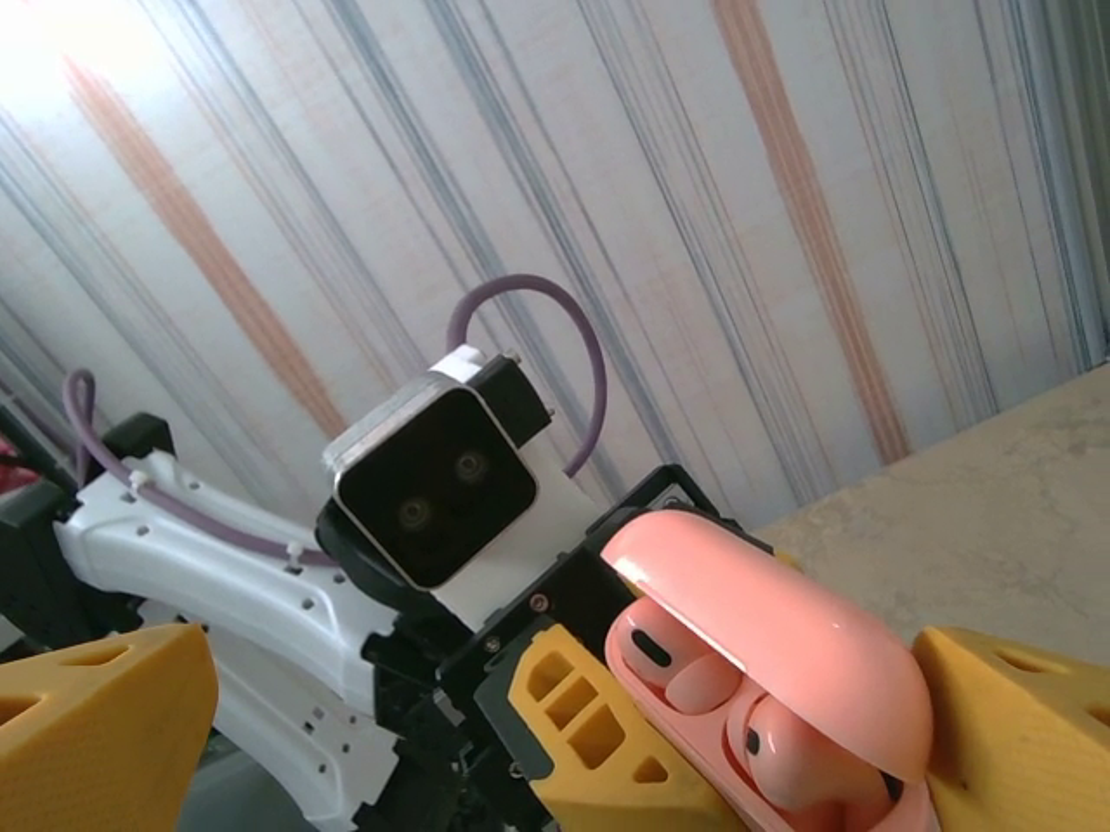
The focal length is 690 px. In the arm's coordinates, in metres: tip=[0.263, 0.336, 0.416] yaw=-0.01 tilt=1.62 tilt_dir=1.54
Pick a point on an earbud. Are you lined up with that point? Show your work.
Earbud: pixel (665, 654)
Where the gripper would land if it went straight down: (661, 824)
Error right in the picture ≈ 0.010 m
Error up in the picture ≈ 0.015 m
Picture right, in the arm's axes = (cos(yaw), sin(yaw)) = (cos(-0.01), sin(-0.01)) = (1.000, -0.010)
Picture up, in the arm's axes = (-sin(yaw), cos(yaw)) = (0.010, 1.000)
Move = error right × picture right + error up × picture up = 0.010 × (1.000, -0.010) + 0.015 × (0.010, 1.000) = (0.010, 0.015) m
Target = tip + move = (0.263, 0.336) + (0.010, 0.015) = (0.273, 0.351) m
Distance to move = √(0.010² + 0.015²) = 0.018 m
Lined up (within 0.02 m)? 0.018 < 0.02, so yes
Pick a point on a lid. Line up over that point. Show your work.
Lid: pixel (816, 650)
Where the gripper would land if it went straight down: (661, 824)
Error right in the picture ≈ 0.032 m
Error up in the picture ≈ -0.007 m, after correcting for the viewing angle (in raw pixels, the point is above the landing spot)
Picture right, in the arm's axes = (cos(yaw), sin(yaw)) = (cos(-0.01), sin(-0.01)) = (1.000, -0.010)
Picture up, in the arm's axes = (-sin(yaw), cos(yaw)) = (0.010, 1.000)
Move = error right × picture right + error up × picture up = 0.032 × (1.000, -0.010) + (-0.007) × (0.010, 1.000) = (0.032, -0.007) m
Target = tip + move = (0.263, 0.336) + (0.032, -0.007) = (0.295, 0.329) m
Distance to move = √(0.032² + (-0.007)²) = 0.033 m
Lined up to begin with (within 0.02 m)? 0.033 ≥ 0.02, so no
